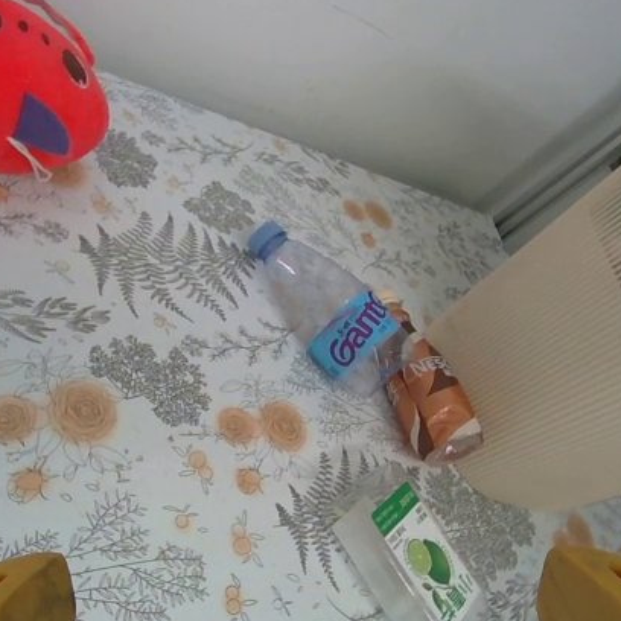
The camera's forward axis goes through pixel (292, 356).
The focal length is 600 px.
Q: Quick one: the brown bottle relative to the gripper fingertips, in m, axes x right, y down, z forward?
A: (0.108, 0.001, 0.390)
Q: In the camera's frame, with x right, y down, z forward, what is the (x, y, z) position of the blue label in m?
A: (0.052, -0.024, 0.451)
